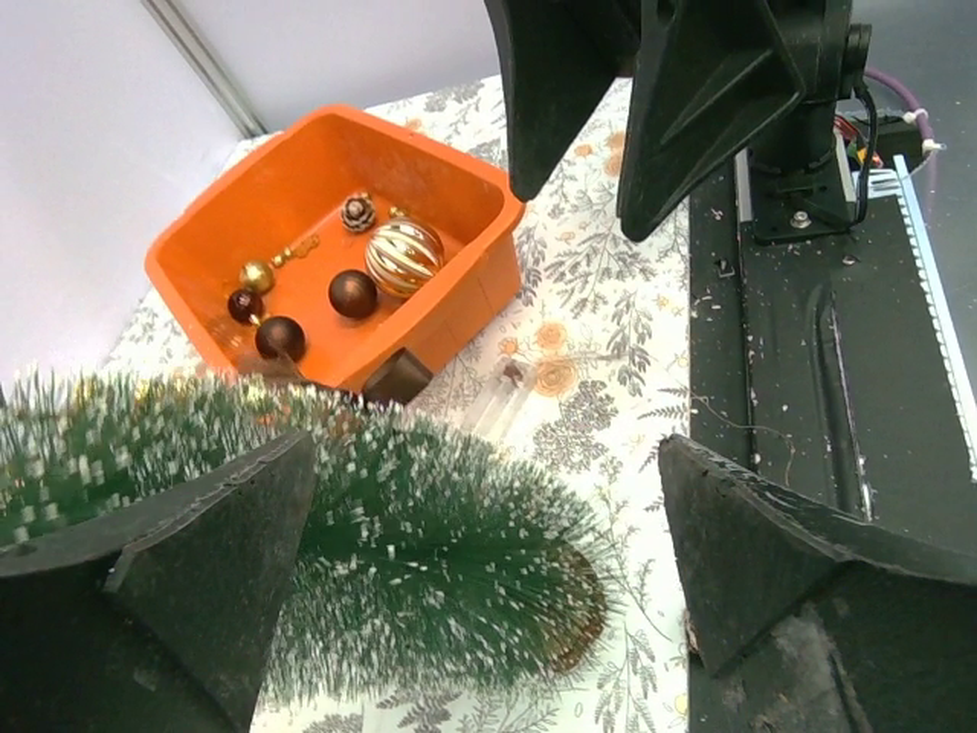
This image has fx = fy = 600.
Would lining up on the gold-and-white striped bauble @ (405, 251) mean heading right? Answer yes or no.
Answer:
no
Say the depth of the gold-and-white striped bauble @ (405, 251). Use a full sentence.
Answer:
From the lens, the gold-and-white striped bauble @ (405, 251) is about 546 millimetres away.
